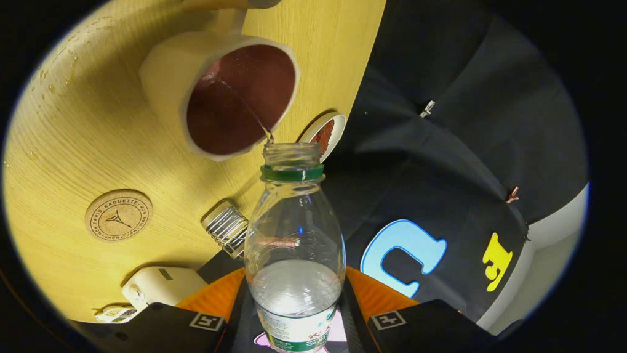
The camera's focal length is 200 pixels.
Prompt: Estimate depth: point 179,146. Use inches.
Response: 8.2

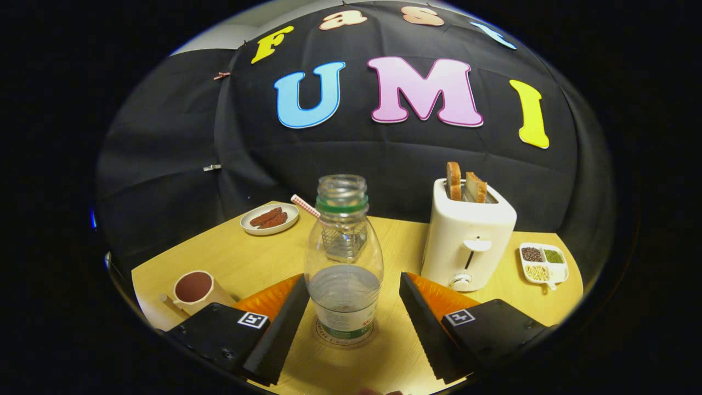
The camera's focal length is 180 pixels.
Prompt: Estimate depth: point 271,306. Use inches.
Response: 3.3

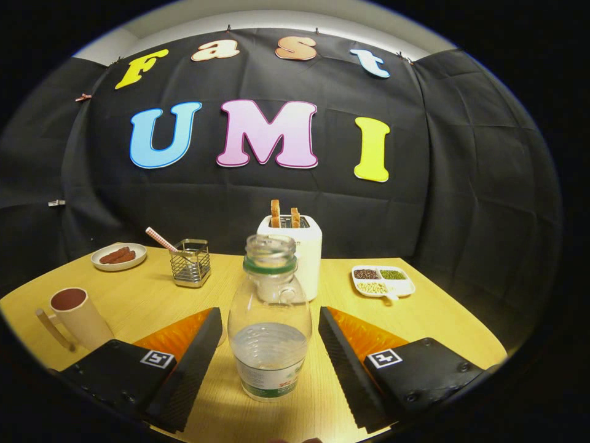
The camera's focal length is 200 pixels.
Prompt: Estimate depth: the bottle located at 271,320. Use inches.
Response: 4.3

